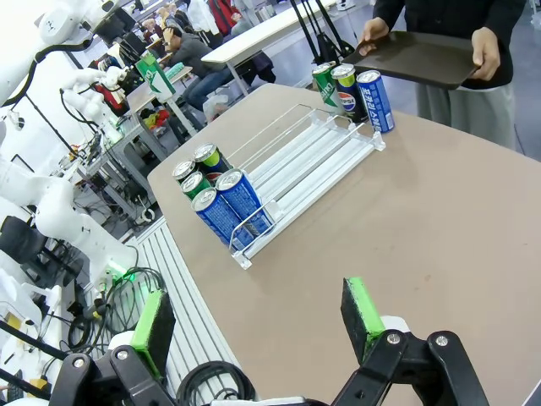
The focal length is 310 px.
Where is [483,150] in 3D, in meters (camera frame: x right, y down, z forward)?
(0.395, -0.112, 0.469)

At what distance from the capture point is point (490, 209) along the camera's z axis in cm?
39.7

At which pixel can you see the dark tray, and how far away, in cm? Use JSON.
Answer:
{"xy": [423, 52], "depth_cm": 65.8}

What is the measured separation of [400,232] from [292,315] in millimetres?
212

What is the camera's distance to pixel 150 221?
8.495 feet

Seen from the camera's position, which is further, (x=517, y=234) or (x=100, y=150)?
(x=100, y=150)

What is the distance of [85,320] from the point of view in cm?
88.0

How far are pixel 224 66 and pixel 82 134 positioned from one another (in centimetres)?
159.4

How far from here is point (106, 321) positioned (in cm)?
83.9

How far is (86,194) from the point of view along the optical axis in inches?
115.55

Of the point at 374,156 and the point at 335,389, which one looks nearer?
the point at 335,389

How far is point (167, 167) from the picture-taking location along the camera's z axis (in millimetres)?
1030

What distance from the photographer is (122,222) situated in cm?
283.3

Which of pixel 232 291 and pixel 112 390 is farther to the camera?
pixel 232 291

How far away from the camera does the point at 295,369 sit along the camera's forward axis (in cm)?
38.8

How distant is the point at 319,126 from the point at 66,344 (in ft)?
3.518

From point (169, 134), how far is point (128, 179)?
3.972ft

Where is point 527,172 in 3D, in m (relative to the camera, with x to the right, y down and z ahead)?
(0.440, -0.067, 0.395)
